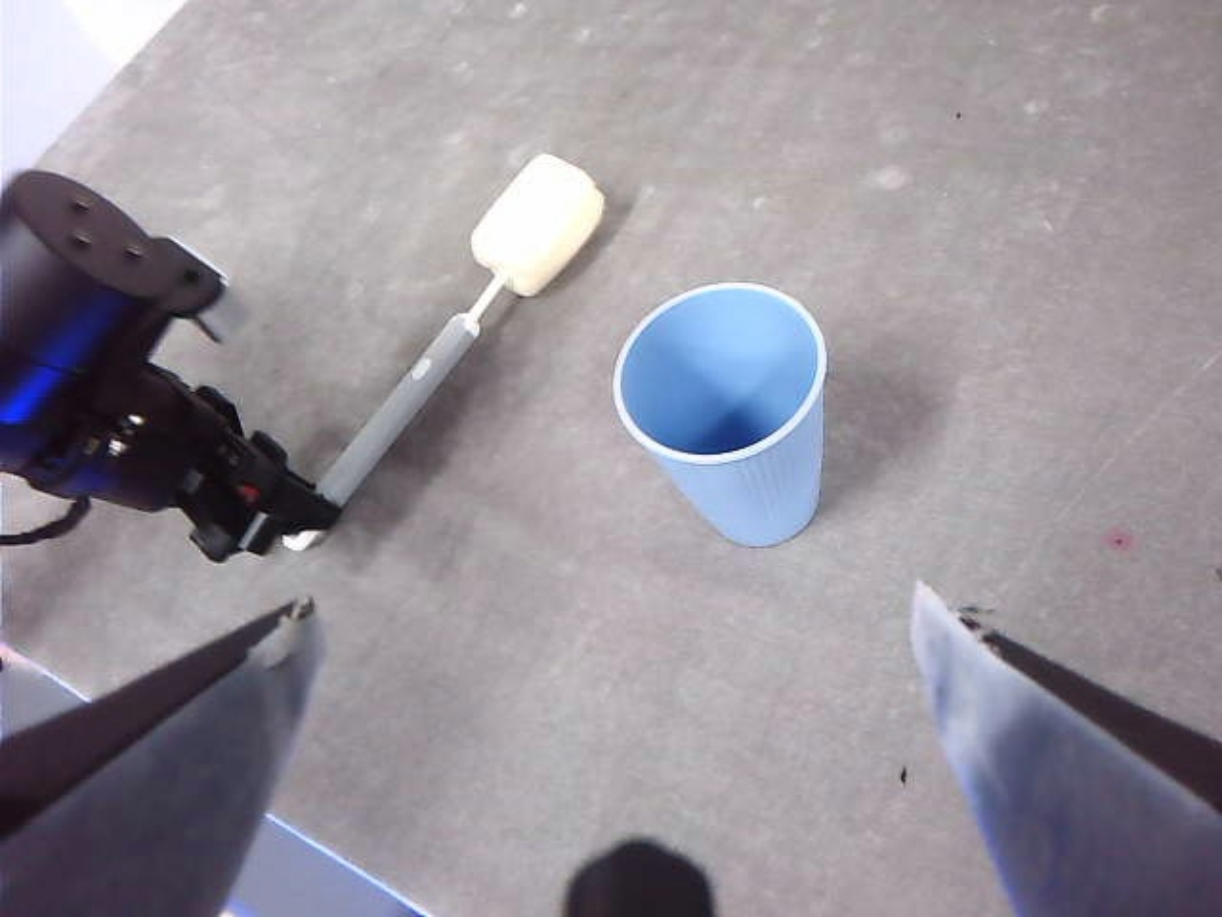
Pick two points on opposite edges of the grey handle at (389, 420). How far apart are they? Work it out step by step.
Real size ≈ 12.8 cm
Opposite edges: (327, 498), (468, 322)
Size in the image = √((468 - 327)² + (498 - 322)²) = 226 px
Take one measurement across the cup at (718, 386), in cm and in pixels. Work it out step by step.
Real size ≈ 10.5 cm
Opposite edges: (712, 524), (724, 284)
Size in the image = √((724 - 712)² + (524 - 284)²) = 240 px
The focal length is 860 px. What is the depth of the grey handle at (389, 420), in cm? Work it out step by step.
Distance = focal length × real size / size in the image = 860 × 12.8 / 226 = 48.7 cm
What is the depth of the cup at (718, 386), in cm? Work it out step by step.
Distance = focal length × real size / size in the image = 860 × 10.5 / 240 = 37.6 cm
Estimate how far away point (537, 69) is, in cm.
64.7
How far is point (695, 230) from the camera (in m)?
0.52
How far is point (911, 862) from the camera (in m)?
0.32
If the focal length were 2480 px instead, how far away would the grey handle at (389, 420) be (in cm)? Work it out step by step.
Distance = focal length × real size / size in the image = 2480 × 12.8 / 226 = 140.5 cm
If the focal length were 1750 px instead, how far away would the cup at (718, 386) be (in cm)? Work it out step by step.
Distance = focal length × real size / size in the image = 1750 × 10.5 / 240 = 76.6 cm
